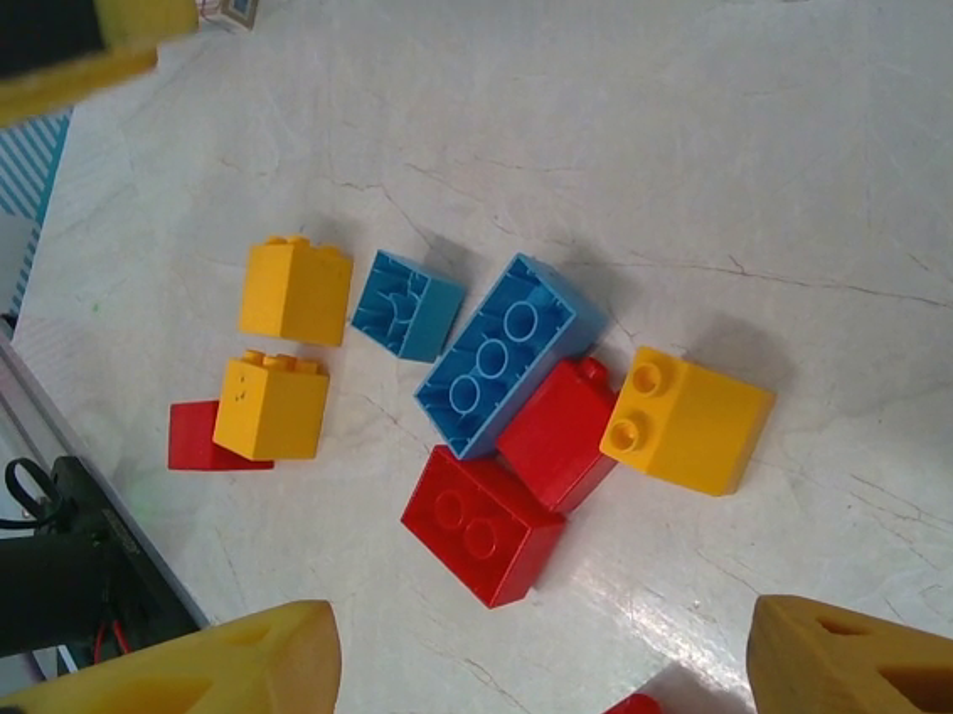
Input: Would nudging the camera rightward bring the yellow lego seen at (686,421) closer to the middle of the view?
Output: yes
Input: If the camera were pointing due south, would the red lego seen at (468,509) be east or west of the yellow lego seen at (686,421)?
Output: east
